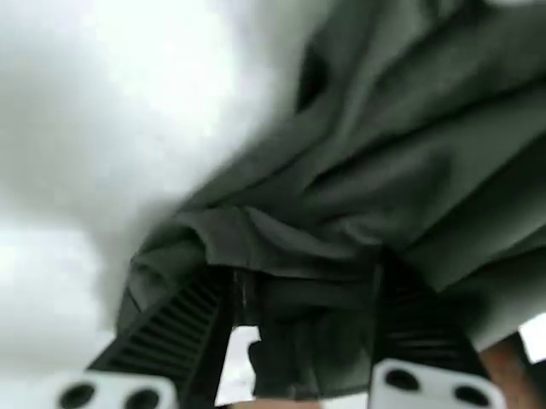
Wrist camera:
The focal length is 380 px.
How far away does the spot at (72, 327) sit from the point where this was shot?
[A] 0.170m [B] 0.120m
[A] 0.170m

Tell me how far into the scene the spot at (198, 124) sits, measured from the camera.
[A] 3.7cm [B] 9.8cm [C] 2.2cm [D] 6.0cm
[B] 9.8cm

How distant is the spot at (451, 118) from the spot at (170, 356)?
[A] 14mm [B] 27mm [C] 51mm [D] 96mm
[D] 96mm

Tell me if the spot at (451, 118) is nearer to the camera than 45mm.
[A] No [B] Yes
[A] No

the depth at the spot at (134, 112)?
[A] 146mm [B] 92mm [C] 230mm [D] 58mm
[B] 92mm

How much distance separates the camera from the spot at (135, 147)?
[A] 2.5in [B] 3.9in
[B] 3.9in

